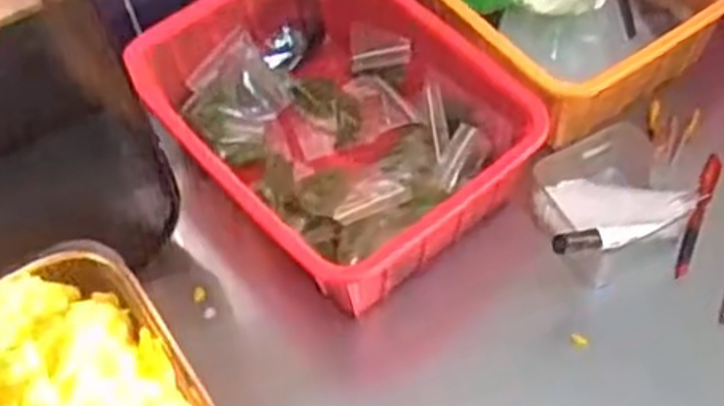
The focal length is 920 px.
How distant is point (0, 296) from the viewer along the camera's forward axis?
669 millimetres

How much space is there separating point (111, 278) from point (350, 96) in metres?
0.266

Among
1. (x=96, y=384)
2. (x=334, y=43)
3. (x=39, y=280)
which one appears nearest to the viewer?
(x=96, y=384)

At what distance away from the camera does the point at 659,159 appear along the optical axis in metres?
0.795

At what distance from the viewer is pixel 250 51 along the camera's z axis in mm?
819

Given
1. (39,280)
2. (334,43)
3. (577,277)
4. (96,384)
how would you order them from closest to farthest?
(96,384) → (39,280) → (577,277) → (334,43)

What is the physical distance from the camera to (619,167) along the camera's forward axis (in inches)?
30.27

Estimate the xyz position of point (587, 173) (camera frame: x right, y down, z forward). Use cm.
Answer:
(19.1, -2.5, 76.8)

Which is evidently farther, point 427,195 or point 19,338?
point 427,195

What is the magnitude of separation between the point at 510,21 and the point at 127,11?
1.096 ft

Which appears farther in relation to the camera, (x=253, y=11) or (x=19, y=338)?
(x=253, y=11)

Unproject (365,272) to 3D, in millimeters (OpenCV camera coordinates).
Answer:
(3, 51, 679)

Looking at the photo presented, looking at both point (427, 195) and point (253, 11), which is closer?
point (427, 195)

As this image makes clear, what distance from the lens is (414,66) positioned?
2.610 ft

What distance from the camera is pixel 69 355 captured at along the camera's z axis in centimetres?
61.4

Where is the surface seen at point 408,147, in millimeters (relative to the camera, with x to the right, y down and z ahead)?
(41, -48, 796)

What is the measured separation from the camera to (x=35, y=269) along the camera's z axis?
688 millimetres

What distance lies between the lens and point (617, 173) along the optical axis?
0.775 m

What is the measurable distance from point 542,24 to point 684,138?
160mm

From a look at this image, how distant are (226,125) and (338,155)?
100 millimetres

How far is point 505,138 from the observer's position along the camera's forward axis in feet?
2.495

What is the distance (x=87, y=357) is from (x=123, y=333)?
0.185 feet
